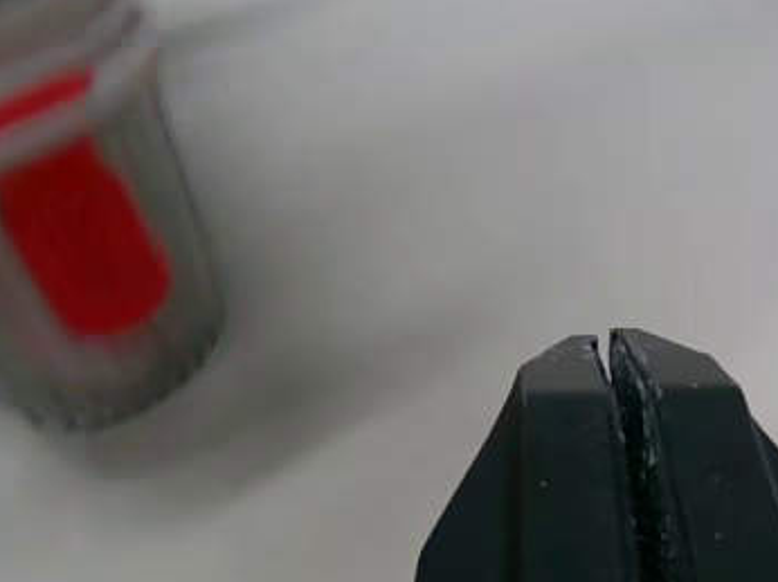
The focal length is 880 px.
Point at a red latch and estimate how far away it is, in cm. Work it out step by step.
Position in the image: (79, 232)
Edge pixels: (31, 273), (138, 207)
Span in pixels = √((138 - 31)² + (273 - 207)²) = 126 px
True span ≈ 1.7 cm
Depth = focal length × true span / span in pixels = 880 × 1.7 / 126 = 11.9 cm
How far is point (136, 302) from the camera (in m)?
0.135
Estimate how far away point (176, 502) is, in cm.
14.8
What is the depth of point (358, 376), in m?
0.166
